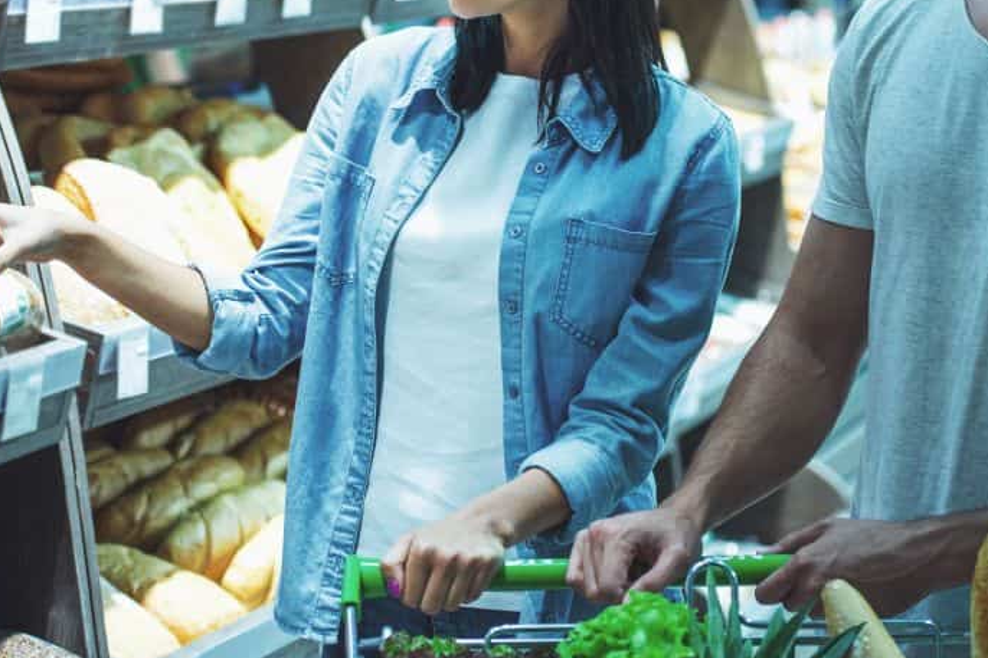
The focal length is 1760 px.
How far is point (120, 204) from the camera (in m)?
2.650
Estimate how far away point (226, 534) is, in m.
2.719
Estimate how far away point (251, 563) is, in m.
2.678
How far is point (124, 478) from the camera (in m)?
2.799
